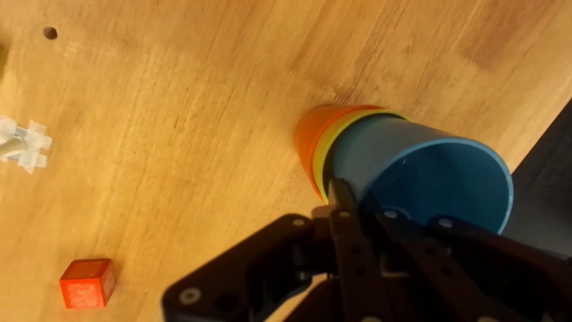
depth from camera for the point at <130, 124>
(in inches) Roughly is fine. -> Depth: 11in.
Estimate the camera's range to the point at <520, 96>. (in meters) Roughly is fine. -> About 0.32m.
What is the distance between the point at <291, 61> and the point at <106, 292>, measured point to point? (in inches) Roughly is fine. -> ~11in
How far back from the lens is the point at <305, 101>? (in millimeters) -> Around 295mm.
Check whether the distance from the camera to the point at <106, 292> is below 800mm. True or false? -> True.
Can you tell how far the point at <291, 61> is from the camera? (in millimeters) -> 280mm from the camera.
